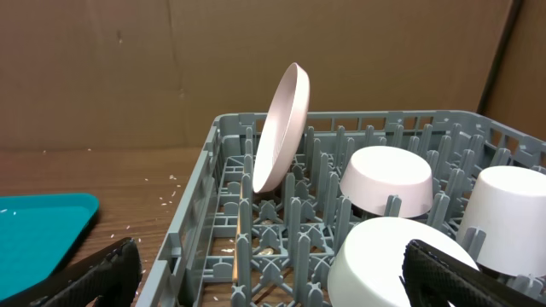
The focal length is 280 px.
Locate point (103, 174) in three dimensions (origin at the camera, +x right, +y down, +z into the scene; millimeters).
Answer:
(-314, 41, 517)

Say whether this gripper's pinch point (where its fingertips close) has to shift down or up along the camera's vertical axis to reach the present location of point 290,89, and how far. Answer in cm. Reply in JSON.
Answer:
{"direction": "up", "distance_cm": 12.8}

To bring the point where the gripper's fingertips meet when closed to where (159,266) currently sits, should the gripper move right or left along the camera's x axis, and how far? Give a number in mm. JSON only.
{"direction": "left", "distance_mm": 79}

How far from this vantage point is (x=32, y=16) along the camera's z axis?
50.2 centimetres

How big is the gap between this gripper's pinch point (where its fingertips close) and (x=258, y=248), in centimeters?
24.6

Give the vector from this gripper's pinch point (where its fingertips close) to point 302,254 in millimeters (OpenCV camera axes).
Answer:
(27, 52, 141)

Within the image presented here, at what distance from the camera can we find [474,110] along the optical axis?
0.64 meters

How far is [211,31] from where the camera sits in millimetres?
531

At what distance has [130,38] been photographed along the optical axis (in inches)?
20.77

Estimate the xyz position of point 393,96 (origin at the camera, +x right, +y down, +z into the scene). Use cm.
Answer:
(27.2, -12.3, 61.0)

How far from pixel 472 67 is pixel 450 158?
9.09 inches

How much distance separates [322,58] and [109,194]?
46.8cm

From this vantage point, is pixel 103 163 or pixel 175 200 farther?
pixel 103 163

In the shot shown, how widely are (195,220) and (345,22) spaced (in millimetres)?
468

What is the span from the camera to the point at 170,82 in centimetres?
56.7

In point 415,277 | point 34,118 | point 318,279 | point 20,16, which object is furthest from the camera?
point 34,118

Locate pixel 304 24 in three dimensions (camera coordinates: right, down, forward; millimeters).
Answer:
(67, -249, 536)

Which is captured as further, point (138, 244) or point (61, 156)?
point (61, 156)

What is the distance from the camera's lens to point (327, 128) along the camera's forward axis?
534 mm

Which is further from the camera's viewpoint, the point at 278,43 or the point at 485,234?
the point at 278,43

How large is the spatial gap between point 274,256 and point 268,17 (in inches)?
17.06

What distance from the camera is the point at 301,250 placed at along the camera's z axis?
0.23m

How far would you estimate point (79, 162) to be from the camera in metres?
0.56

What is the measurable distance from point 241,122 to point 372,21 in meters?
0.33

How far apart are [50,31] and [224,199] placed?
46.5cm

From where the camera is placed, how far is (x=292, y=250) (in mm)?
312

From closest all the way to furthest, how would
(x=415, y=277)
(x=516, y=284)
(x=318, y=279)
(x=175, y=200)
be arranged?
(x=415, y=277)
(x=516, y=284)
(x=318, y=279)
(x=175, y=200)
